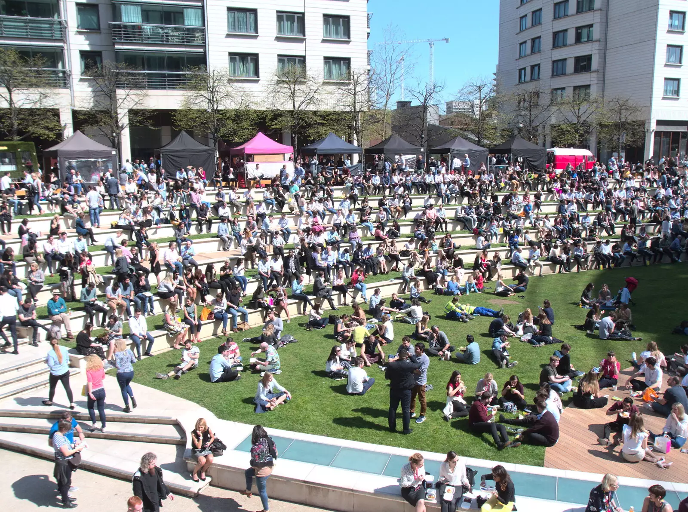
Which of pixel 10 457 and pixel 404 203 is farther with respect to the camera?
pixel 404 203

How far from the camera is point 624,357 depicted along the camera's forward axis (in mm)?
15992

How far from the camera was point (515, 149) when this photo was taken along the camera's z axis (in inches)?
1428

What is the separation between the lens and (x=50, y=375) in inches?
486

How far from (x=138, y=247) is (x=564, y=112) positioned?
47.2m

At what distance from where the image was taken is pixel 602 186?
34531mm

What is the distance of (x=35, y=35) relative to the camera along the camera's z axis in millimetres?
38500

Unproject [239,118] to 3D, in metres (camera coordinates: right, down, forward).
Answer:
(-7.32, -9.69, 40.44)

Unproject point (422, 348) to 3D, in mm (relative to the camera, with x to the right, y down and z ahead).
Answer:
(1702, 2005, 12492)

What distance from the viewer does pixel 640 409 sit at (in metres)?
12.9

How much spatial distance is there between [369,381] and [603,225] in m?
20.5

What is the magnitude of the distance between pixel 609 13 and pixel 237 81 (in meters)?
36.5

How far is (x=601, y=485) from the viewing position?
846cm

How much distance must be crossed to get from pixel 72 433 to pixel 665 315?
60.6 ft

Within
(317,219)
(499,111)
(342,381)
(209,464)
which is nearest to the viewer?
(209,464)

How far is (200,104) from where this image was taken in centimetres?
3984

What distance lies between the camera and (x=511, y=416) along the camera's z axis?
1225cm

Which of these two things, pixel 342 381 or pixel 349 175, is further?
pixel 349 175

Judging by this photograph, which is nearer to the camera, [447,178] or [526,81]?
[447,178]

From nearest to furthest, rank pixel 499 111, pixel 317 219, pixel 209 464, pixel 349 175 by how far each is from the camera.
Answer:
pixel 209 464
pixel 317 219
pixel 349 175
pixel 499 111

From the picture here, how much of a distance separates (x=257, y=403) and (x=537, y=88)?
185 ft

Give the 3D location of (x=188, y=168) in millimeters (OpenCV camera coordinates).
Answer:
(-8029, -4531, 29750)

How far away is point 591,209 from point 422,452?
27121 mm
